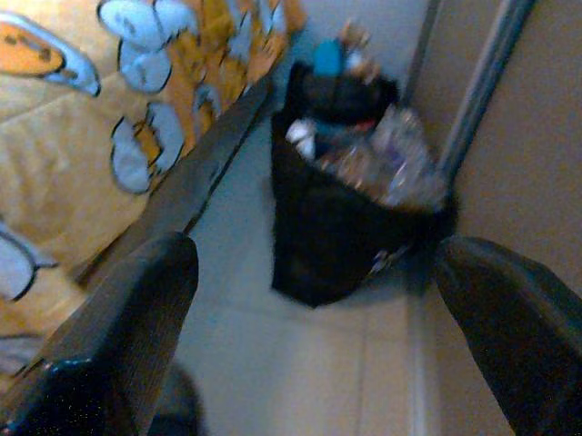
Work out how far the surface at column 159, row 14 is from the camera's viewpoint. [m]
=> 0.73 m
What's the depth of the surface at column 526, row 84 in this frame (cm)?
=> 58 cm
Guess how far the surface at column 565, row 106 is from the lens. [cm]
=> 46 cm
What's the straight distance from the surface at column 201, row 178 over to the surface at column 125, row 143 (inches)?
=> 18 in
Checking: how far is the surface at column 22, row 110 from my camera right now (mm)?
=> 471 mm
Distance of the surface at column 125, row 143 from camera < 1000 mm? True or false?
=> true
